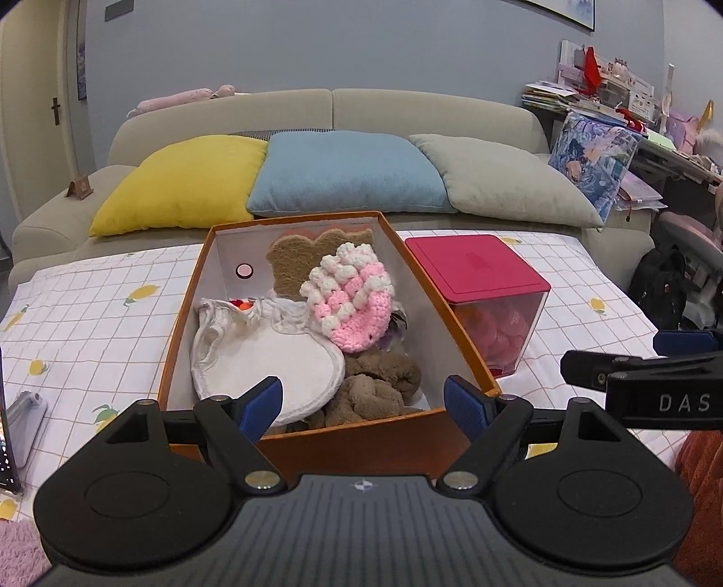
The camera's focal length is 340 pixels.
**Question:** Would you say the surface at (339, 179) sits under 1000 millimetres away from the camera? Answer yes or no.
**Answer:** yes

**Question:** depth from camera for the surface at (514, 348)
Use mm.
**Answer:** 334 millimetres

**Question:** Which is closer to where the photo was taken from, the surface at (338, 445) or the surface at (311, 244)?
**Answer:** the surface at (338, 445)

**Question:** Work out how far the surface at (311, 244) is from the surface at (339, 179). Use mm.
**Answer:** 359 millimetres

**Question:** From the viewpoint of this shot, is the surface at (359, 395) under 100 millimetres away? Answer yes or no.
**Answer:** no

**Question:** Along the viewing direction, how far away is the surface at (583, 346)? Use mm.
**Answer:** 393 millimetres

